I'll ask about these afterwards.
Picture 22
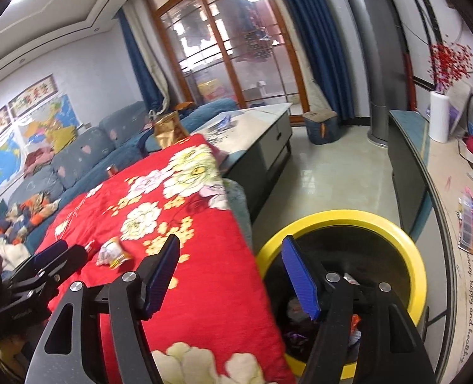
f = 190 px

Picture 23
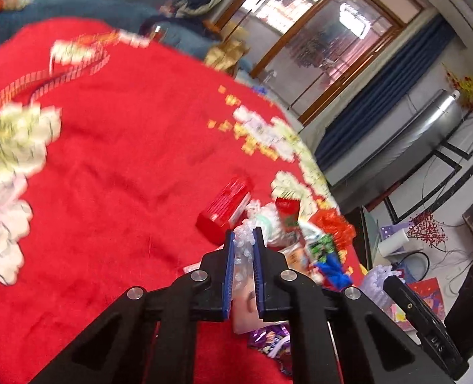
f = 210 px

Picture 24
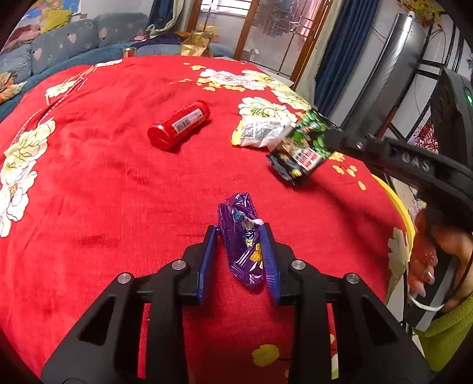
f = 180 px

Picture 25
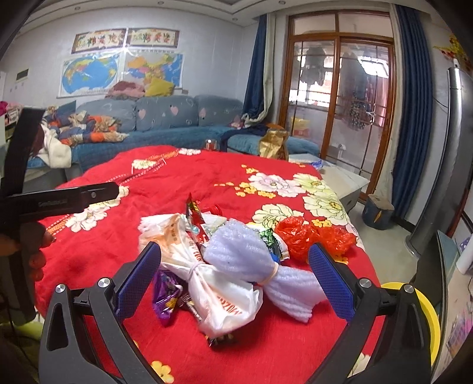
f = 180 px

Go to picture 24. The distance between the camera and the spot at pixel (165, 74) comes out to 0.3 metres.
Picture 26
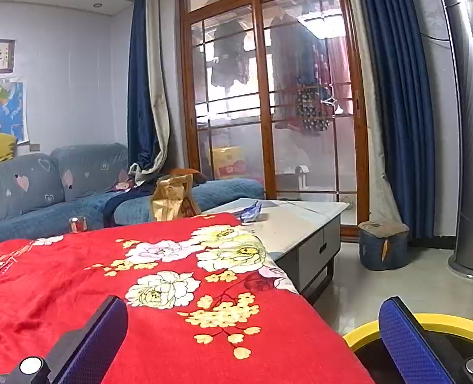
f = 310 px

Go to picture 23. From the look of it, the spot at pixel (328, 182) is 2.2 metres from the camera.
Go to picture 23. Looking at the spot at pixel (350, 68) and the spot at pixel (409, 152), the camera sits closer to the spot at pixel (409, 152).
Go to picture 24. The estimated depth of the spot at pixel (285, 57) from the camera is 1.8 metres.
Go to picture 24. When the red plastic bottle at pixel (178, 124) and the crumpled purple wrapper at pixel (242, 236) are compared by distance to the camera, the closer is the crumpled purple wrapper.
